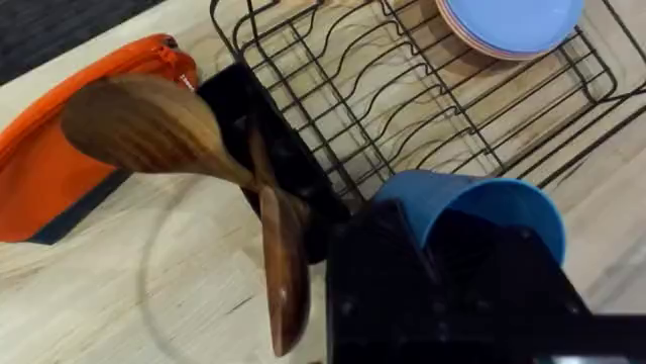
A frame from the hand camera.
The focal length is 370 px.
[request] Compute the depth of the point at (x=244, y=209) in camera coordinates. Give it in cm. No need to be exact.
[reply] 38 cm
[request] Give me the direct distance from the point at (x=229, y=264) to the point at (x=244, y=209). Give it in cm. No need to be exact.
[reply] 6 cm
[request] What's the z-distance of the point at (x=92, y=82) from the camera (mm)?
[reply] 166 mm
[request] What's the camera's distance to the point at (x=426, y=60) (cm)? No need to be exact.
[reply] 41 cm
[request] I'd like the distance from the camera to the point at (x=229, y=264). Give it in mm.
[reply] 373 mm
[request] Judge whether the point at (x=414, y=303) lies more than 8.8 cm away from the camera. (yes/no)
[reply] Yes
